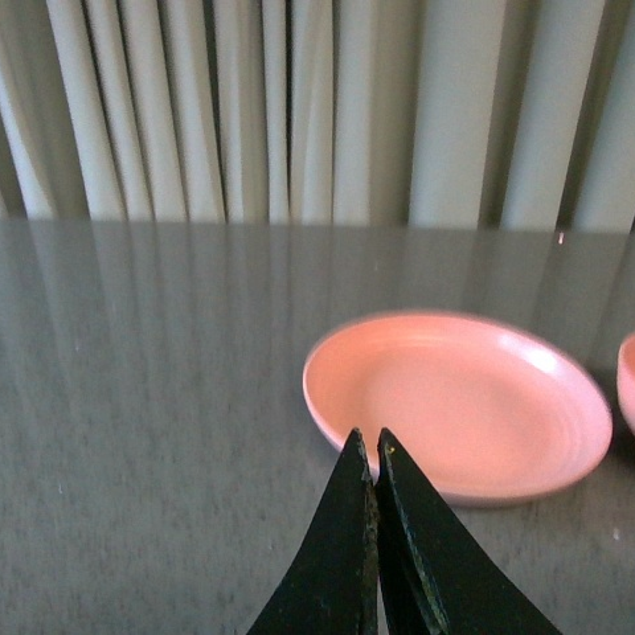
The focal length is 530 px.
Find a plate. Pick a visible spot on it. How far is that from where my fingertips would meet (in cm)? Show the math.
Where the fingertips would meet: pixel (358, 436), depth ≈ 10.2 cm
Plate: pixel (499, 416), depth ≈ 35.8 cm
Forward = object depth - fingertip depth = 35.8 - 10.2 = 25.6 cm
Right of the fingertips ≈ 11.9 cm
Down from the fingertips ≈ 4.0 cm
Total distance = sqrt(forward^2 + right^2 + down^2) = sqrt(25.6^2 + 11.9^2 + 4.0^2) = 28.5 cm
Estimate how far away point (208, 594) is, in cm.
24.4
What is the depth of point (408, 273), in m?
0.60
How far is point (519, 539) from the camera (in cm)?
27.5
